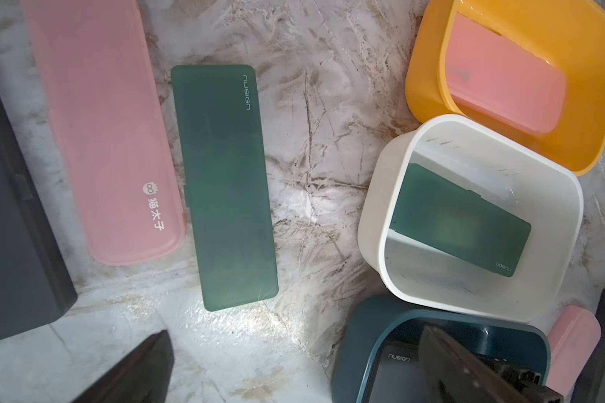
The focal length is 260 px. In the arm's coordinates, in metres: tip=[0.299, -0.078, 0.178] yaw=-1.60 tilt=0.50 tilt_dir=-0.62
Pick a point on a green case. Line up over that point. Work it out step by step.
Green case: pixel (461, 223)
Going straight down, the gripper lands at: (250, 248)
Error right in the picture ≈ 0.241 m
Error up in the picture ≈ 0.010 m
Picture right, in the arm's axes = (cos(yaw), sin(yaw)) = (cos(-1.60), sin(-1.60)) = (-0.029, -1.000)
Picture up, in the arm's axes = (-sin(yaw), cos(yaw)) = (1.000, -0.029)
Move = error right * picture right + error up * picture up = 0.241 * (-0.029, -1.000) + 0.010 * (1.000, -0.029) = (0.003, -0.241) m
New position = tip + move = (0.299, -0.078) + (0.003, -0.241) = (0.302, -0.319) m
Length of the move = sqrt(0.003^2 + (-0.241)^2) = 0.241 m
Already lined up (within 0.02 m)? 0.241 >= 0.02, so no
